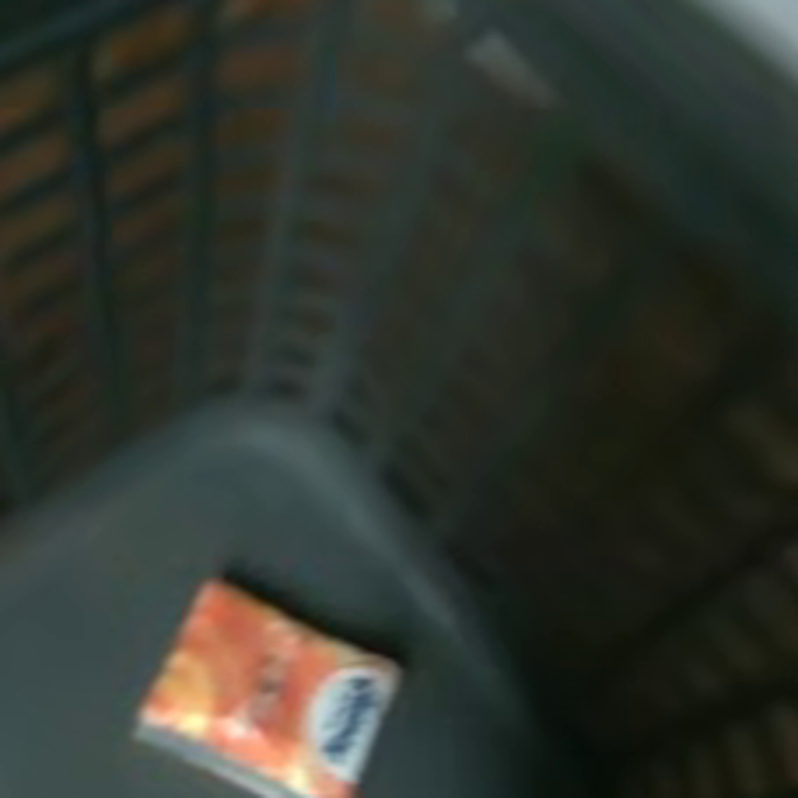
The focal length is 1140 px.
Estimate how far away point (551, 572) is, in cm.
36.2
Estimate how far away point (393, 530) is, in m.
0.422
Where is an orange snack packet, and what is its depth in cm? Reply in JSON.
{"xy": [271, 698], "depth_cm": 38.5}
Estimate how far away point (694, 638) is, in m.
0.320
